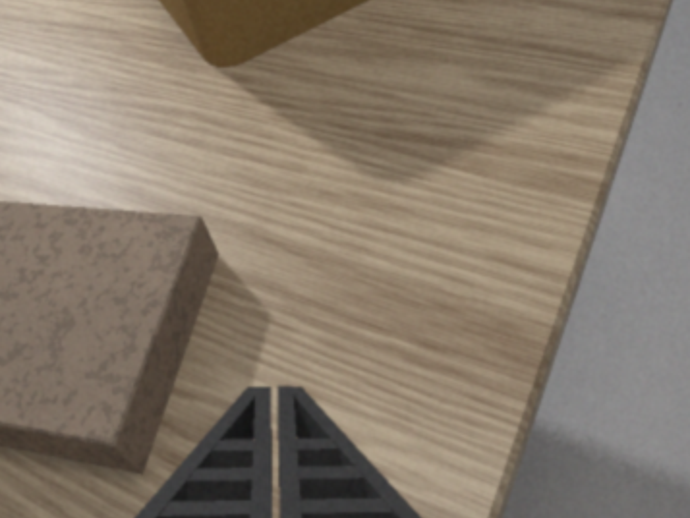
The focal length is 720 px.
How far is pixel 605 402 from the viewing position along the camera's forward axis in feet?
2.887

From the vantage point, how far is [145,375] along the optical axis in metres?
0.207

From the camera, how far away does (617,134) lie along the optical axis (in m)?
0.262

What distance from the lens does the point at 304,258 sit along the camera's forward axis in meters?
0.249

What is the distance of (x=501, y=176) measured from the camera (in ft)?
0.845

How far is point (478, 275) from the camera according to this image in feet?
0.776

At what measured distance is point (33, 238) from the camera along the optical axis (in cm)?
23.9

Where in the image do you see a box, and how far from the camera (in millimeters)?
(2, 323), 220 millimeters

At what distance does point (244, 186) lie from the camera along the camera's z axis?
0.271 meters
